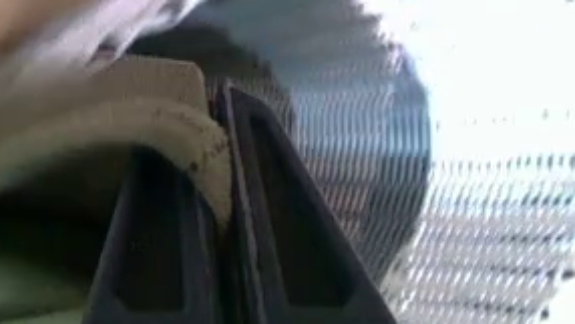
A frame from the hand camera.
Say the depth of the spot at (x=463, y=31). Use a full sentence.

The range from the camera to the spot at (x=463, y=31) is 17.9 inches.

How far away from the viewer does the spot at (x=449, y=157) sit? Use a full sentence.

The spot at (x=449, y=157) has a depth from the camera of 19.7 inches.

Give me the depth of the spot at (x=459, y=123). Use a full sentence.

Along the camera's viewing axis, the spot at (x=459, y=123) is 19.4 inches out.

Length of the straight line joining the spot at (x=459, y=123) and the spot at (x=549, y=129)? Use a full sentence.

The direct distance between the spot at (x=459, y=123) and the spot at (x=549, y=129) works out to 2.2 inches.

what is distance of the spot at (x=507, y=81) to the camera
Use a full sentence.

The estimated depth of the spot at (x=507, y=81) from the camera is 18.4 inches.

What's the z-distance of the spot at (x=499, y=49) from the camera? Use a full sentence.

The camera sees the spot at (x=499, y=49) at a depth of 18.0 inches.

Estimate how far from the lens the spot at (x=549, y=129) is. Use a full sentence.

In this image, the depth of the spot at (x=549, y=129) is roughly 18.6 inches.

